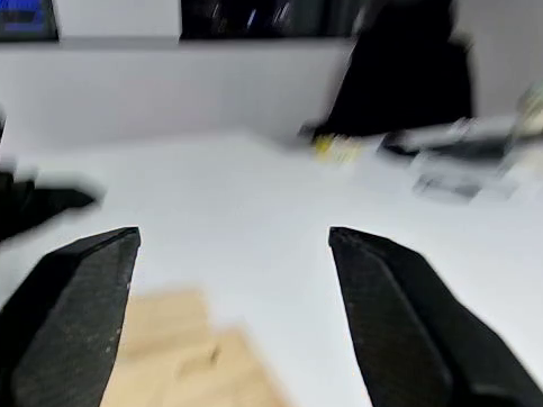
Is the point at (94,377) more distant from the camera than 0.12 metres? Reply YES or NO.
NO.
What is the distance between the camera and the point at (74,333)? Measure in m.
0.064 metres.
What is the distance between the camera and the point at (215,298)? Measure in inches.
14.6 inches.
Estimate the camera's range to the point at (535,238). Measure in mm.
544 millimetres.
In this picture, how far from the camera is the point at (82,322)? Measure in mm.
67 millimetres.
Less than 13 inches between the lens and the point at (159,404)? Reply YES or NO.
YES.
